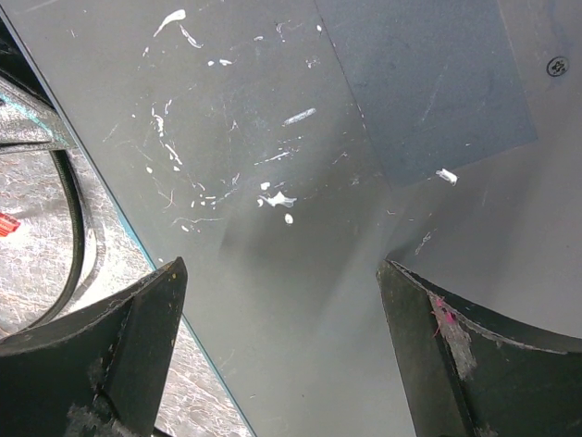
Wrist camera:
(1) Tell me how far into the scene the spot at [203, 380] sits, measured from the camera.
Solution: Roughly 26.9 cm.
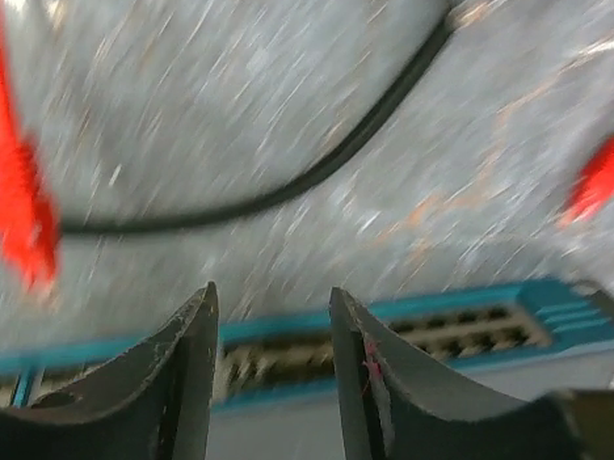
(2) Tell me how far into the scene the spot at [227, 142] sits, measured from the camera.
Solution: Roughly 17.2 cm.
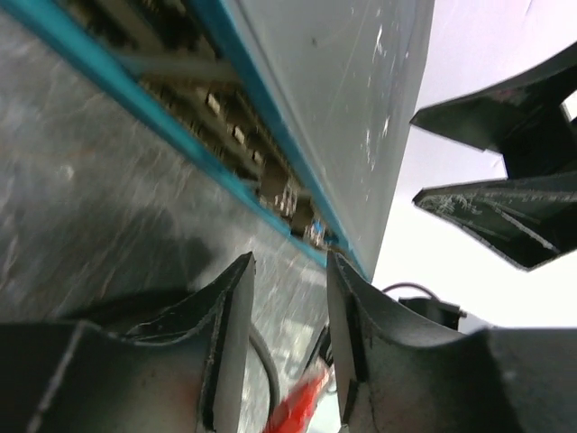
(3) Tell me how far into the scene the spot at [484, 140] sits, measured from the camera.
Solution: Roughly 25.7 cm.
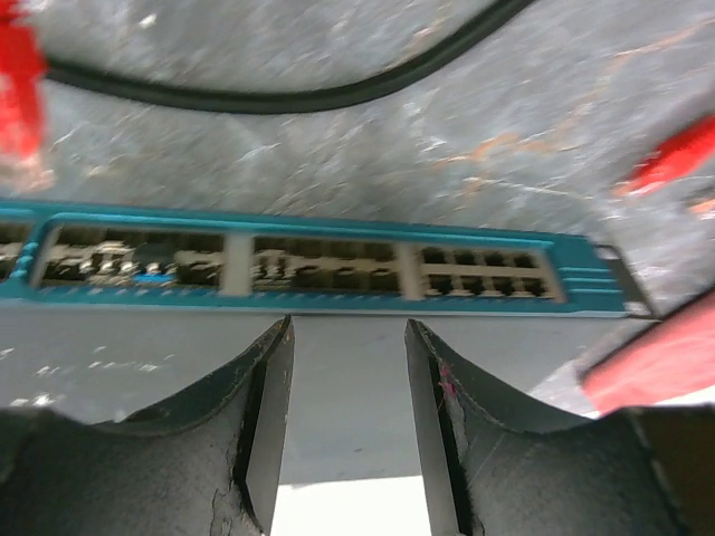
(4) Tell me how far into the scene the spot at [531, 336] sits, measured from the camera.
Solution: Roughly 19.0 cm.
